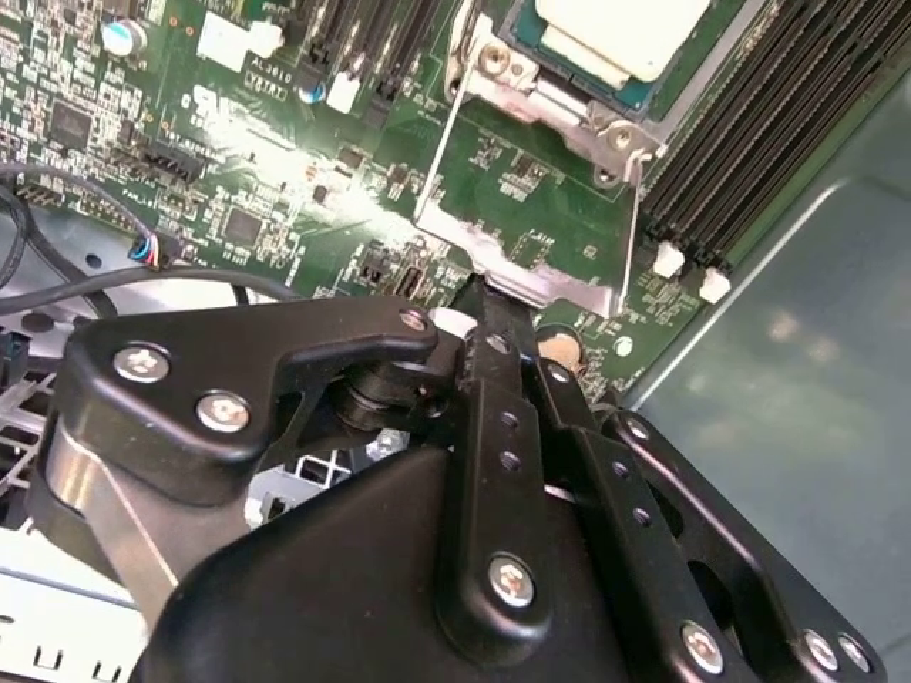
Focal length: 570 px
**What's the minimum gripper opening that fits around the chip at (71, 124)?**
1.2cm

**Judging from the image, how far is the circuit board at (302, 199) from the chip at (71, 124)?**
7.3cm

